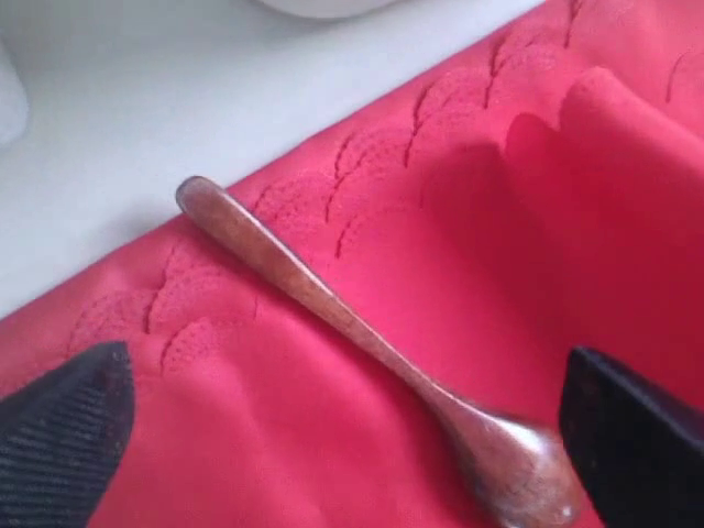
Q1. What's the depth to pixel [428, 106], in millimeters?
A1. 198 millimeters

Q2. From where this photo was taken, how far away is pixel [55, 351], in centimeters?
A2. 18.2 centimeters

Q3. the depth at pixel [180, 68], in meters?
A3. 0.195 meters

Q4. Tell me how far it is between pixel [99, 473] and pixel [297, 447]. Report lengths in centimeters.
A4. 9.2 centimeters

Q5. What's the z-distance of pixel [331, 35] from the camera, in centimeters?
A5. 20.3 centimeters

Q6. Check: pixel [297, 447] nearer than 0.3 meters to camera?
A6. yes

